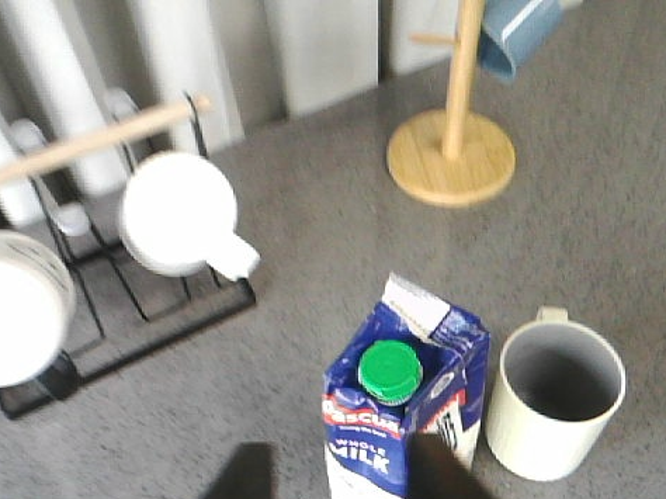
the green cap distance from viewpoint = 35.7 centimeters.
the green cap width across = 3.3 centimeters.
